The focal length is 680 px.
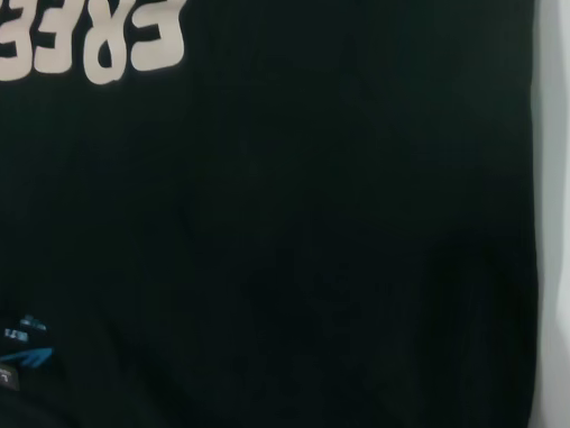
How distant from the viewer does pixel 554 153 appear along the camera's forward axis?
0.212m

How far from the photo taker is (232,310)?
10.62 inches

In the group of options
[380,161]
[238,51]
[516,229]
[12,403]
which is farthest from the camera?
[12,403]

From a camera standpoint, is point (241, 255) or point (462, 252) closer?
point (462, 252)

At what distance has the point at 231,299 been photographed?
271mm

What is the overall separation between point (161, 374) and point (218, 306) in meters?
0.040

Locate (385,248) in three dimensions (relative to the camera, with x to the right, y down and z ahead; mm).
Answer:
(35, 12, 236)

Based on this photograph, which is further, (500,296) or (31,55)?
(31,55)

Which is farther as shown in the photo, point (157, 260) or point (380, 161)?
point (157, 260)

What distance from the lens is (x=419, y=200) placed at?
231 millimetres

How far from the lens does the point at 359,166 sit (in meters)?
0.246

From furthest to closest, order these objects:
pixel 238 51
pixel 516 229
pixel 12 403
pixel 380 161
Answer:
pixel 12 403
pixel 238 51
pixel 380 161
pixel 516 229

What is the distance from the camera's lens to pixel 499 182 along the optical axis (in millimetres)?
217

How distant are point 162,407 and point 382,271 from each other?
11.3 cm

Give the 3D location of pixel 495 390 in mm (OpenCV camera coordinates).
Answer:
(64, 54, 211)

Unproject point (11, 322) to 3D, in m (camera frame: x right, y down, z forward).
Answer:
(-0.139, 0.055, 0.348)

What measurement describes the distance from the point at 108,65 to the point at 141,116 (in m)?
0.040

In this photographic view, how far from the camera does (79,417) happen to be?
310 millimetres

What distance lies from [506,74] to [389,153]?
0.151 ft

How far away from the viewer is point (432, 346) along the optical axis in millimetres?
222

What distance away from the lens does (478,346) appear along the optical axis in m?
0.215

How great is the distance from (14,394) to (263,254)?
16.2 centimetres

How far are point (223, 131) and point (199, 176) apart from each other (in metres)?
0.022
